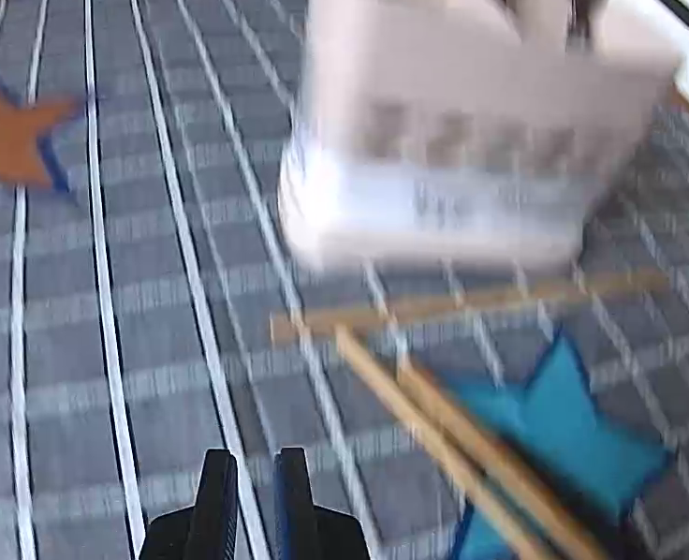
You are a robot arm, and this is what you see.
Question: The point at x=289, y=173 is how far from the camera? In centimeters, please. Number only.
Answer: 26.3

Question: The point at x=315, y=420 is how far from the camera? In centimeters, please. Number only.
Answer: 21.4

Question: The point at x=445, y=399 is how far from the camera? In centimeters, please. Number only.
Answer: 22.6

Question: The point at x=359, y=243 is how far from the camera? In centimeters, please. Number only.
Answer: 25.5

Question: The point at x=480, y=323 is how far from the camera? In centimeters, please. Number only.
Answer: 26.1

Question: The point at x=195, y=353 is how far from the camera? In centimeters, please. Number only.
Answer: 22.2

